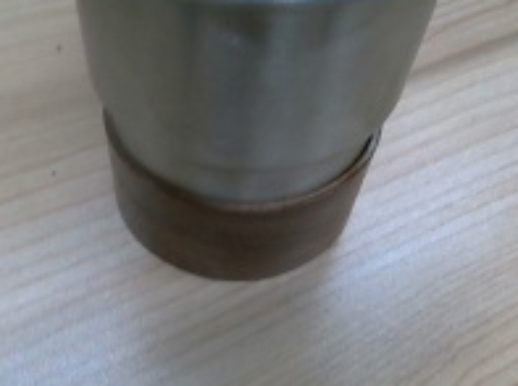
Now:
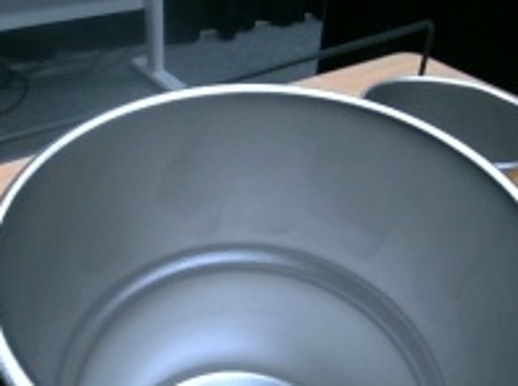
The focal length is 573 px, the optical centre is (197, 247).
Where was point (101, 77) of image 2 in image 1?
out of view
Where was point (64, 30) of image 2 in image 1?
out of view
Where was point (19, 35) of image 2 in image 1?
out of view
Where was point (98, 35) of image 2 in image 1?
out of view
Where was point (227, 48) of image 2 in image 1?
out of view
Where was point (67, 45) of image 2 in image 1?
out of view
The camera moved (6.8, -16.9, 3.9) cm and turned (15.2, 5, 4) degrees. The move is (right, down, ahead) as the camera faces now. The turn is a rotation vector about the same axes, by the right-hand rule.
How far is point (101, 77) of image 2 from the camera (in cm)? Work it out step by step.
Match in image 1: out of view, so can't triangulate
Estimated depth ≈ 196.2 cm
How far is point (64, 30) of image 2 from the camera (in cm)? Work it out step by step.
Match in image 1: out of view, so can't triangulate
Estimated depth ≈ 207.0 cm
